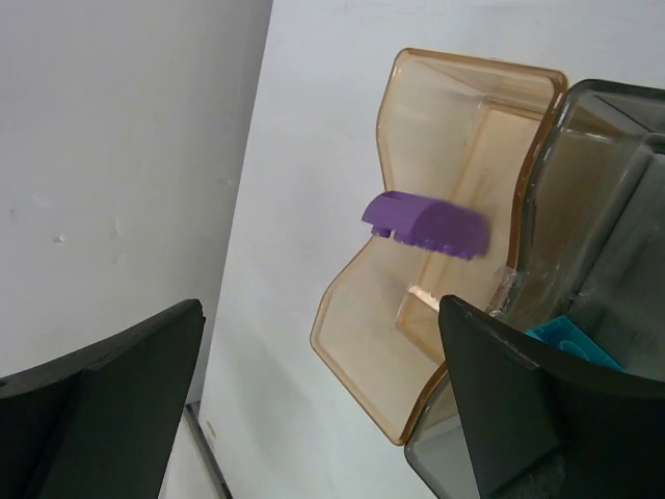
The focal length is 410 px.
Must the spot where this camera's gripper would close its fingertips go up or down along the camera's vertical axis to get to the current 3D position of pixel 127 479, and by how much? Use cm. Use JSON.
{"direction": "down", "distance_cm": 3.4}

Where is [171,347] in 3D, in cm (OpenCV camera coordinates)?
(-4.8, 2.8, 12.1)

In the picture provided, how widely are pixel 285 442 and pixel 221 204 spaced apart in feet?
1.04

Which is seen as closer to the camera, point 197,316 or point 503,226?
point 197,316

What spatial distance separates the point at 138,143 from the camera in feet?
1.52

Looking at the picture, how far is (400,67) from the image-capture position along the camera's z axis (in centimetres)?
17.6

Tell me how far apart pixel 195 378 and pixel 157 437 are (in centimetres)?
58.1

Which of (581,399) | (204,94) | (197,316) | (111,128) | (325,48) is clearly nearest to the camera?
(581,399)

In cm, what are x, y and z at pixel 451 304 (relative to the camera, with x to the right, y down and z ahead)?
(3.8, 1.7, 13.4)

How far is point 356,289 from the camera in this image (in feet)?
0.75

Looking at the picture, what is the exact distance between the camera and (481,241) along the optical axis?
208 mm

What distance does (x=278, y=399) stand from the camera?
392 millimetres

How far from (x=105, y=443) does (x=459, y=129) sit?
0.20 meters

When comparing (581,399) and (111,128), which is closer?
(581,399)

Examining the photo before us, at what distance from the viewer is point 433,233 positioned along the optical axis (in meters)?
0.18

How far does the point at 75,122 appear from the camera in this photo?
0.42 meters

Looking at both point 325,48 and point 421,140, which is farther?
point 325,48

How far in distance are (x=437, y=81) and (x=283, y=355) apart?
0.918ft

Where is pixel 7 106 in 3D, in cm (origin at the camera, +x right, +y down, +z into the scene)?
(-30.7, -13.7, 38.2)

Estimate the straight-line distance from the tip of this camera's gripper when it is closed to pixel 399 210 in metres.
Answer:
0.06

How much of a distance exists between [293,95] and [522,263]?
280 mm

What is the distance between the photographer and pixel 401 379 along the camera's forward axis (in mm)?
218

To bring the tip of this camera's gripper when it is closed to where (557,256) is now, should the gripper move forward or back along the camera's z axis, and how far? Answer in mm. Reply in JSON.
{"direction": "forward", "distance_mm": 21}

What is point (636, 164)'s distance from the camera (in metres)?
0.16

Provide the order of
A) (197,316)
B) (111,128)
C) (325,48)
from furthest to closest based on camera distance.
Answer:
(111,128)
(325,48)
(197,316)

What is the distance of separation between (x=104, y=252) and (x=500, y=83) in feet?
1.56

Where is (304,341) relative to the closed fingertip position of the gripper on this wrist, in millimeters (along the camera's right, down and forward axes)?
(-20, 57, 206)
